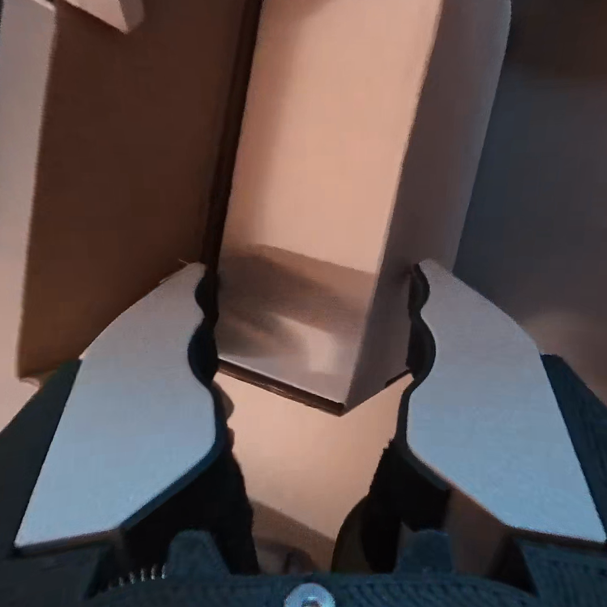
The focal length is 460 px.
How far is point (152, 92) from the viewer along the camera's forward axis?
0.11m

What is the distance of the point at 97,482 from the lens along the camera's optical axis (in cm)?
6.8

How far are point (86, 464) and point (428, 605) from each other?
5.2cm

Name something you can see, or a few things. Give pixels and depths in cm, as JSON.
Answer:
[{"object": "white mailer box", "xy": [347, 50], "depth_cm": 11.5}]

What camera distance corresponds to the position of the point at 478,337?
0.09 meters

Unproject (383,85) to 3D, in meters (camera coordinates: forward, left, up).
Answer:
(0.113, -0.020, 0.055)

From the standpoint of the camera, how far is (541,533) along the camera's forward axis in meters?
0.06

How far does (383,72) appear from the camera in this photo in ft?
0.37

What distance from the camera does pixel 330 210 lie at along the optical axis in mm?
123

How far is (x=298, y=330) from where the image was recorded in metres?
0.13

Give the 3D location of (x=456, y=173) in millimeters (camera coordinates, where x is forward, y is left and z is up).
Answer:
(154, -53, 45)

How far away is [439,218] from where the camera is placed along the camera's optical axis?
0.499 feet
